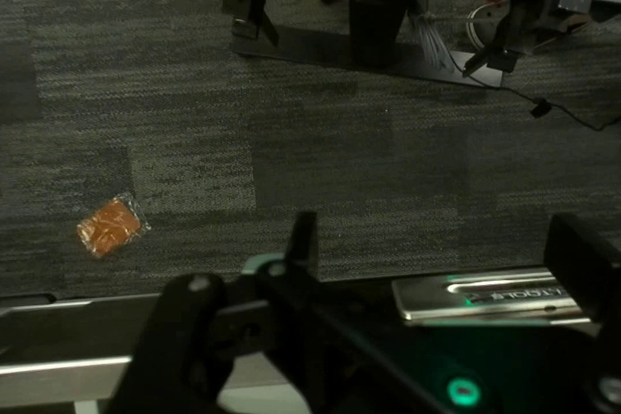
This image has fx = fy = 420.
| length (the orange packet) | 18.9 cm |
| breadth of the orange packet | 12.4 cm |
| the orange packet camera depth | 117.9 cm |
